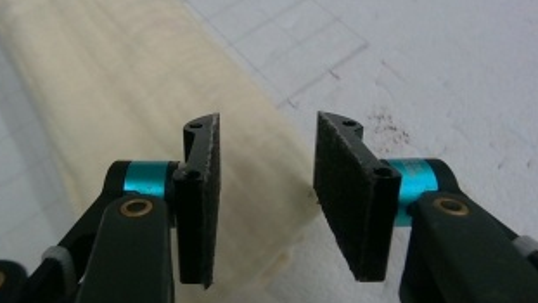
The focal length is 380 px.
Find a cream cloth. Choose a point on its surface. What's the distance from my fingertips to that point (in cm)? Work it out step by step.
Where the fingertips would meet: pixel (259, 160), depth: about 11.2 cm
Cream cloth: pixel (127, 71), depth: about 16.2 cm
Forward = object depth - fingertip depth = 16.2 - 11.2 = 5.0 cm
Right of the fingertips: about -5.3 cm
Down from the fingertips: about -3.4 cm
Straight-line distance = sqrt(forward^2 + right^2 + down^2) = sqrt(5.0^2 + (-5.3)^2 + (-3.4)^2) = 8.0 cm
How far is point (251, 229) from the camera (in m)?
0.116
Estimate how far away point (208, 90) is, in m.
0.153
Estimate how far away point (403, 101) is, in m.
0.152
